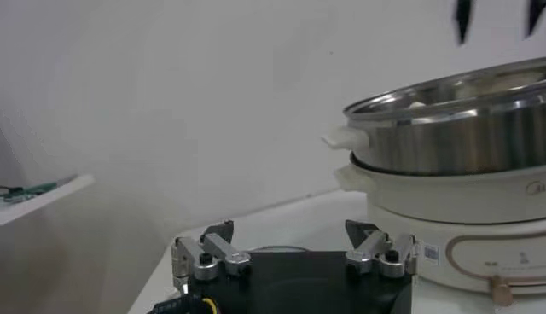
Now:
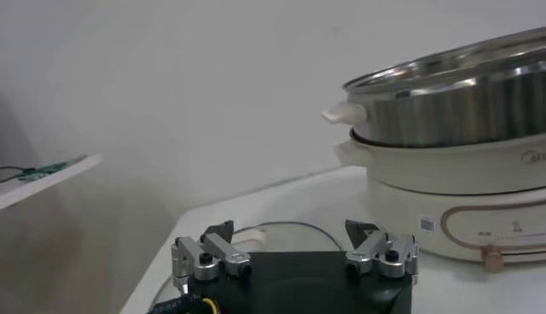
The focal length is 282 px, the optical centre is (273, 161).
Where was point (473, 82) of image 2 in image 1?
[475, 113]
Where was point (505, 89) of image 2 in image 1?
[506, 121]
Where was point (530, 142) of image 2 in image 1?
[533, 172]
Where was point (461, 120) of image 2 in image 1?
[463, 150]
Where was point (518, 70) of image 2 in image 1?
[517, 103]
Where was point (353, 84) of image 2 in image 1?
[353, 109]
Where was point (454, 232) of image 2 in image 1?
[459, 262]
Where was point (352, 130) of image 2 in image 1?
[353, 154]
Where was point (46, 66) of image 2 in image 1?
[43, 85]
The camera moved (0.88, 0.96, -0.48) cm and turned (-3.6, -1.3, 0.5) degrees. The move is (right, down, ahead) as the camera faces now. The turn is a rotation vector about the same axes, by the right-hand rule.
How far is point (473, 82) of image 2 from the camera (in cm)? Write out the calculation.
Match in image 1: (475, 113)
Lens distortion: small
Corrected for the turn = (475, 113) rotated by (3.6, 1.3, -0.5) degrees = (487, 92)
Parallax in x = 487 - 473 = 14 px
Pixels from centre = 487 - 273 = 214 px
Depth = (focal length × move right - pixels from centre × move ahead) / parallax = (282 × 0.88 - 214 × (-0.48)) / 14 = (248.16 - (-102.72)) / 14 = 350.88 / 14 = 25.1 cm
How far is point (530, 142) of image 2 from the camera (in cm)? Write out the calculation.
Match in image 1: (533, 172)
Lens distortion: small
Corrected for the turn = (533, 172) rotated by (3.6, 1.3, -0.5) degrees = (545, 152)
Parallax in x = 545 - 530 = 15 px
Pixels from centre = 545 - 273 = 272 px
Depth = (focal length × move right - pixels from centre × move ahead) / parallax = (282 × 0.88 - 272 × (-0.48)) / 15 = (248.16 - (-130.56)) / 15 = 378.72 / 15 = 25.2 cm
